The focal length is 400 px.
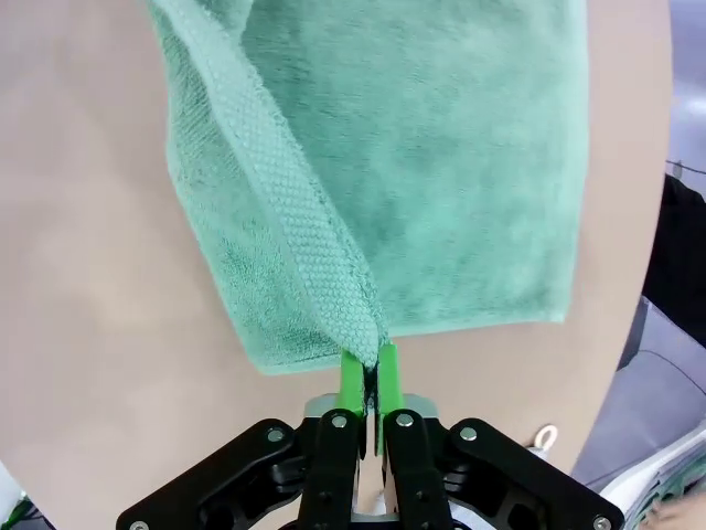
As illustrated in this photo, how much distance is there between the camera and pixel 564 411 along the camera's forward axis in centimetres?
32.2

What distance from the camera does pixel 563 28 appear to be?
0.183 meters

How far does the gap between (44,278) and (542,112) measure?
0.313m

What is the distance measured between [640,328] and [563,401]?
971mm

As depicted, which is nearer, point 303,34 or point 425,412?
point 425,412

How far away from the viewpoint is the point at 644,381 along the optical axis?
71.52 inches

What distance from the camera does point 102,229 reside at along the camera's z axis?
0.618ft

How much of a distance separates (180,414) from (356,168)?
7.79 inches

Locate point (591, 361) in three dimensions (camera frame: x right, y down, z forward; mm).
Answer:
(207, 75, 301)

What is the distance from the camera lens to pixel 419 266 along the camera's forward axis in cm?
22.4

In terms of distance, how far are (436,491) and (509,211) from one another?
0.183 meters

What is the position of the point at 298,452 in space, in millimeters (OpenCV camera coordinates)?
(-15, 47, 98)

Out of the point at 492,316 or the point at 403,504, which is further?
the point at 492,316

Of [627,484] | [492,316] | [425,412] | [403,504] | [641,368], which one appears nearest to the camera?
[403,504]

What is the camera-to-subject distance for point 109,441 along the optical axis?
0.246 m

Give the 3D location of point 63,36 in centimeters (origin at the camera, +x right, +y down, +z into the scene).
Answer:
(-15.3, -12.5, 14.1)

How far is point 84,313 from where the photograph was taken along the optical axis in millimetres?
205

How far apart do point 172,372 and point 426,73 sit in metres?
0.228

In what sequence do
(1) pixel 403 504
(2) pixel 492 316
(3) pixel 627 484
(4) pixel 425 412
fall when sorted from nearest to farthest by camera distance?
(1) pixel 403 504, (4) pixel 425 412, (2) pixel 492 316, (3) pixel 627 484

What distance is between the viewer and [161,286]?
20.8 centimetres

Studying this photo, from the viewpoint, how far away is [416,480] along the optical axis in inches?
3.24

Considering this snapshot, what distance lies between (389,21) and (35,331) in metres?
0.281

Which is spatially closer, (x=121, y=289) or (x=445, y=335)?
(x=121, y=289)
